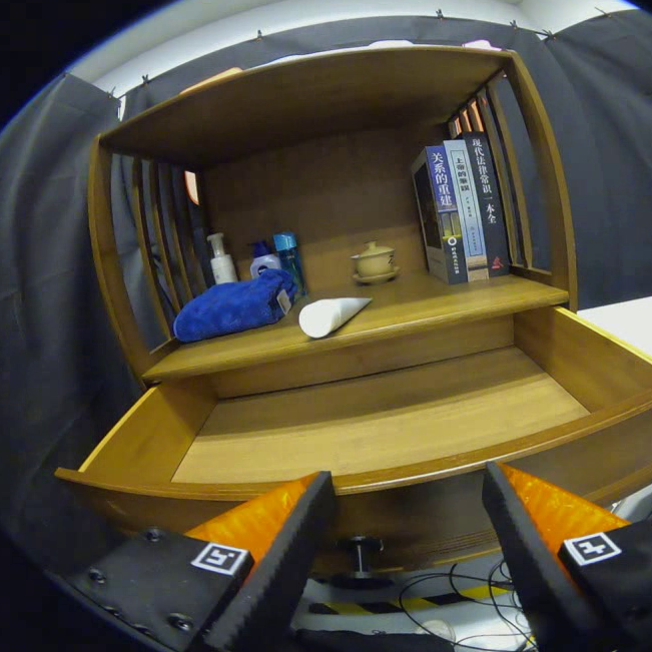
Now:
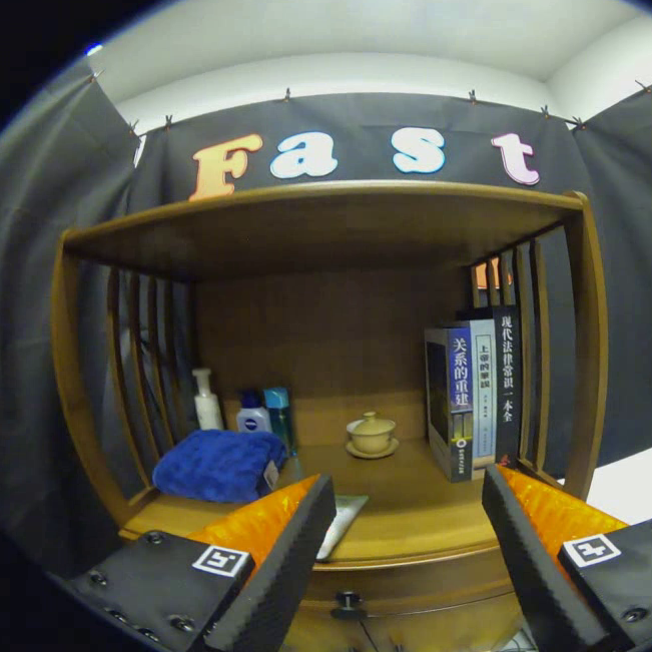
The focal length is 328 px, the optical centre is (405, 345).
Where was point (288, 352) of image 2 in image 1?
[292, 207]
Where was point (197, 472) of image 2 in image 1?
[215, 306]
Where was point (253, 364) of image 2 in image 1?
[261, 223]
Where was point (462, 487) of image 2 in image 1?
[459, 286]
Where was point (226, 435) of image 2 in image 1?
[241, 283]
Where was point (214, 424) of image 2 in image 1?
[229, 278]
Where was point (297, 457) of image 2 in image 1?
[308, 296]
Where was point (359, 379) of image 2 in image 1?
[358, 222]
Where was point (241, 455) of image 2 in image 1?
[255, 285]
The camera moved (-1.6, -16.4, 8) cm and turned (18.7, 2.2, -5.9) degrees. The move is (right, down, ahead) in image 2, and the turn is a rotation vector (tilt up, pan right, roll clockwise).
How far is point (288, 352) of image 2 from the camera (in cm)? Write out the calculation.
Match in image 1: (292, 207)
Lens distortion: too large to triangulate
Estimated depth ≈ 60.9 cm
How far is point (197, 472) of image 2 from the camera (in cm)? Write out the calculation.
Match in image 1: (215, 306)
Lens distortion: too large to triangulate
Estimated depth ≈ 36.5 cm
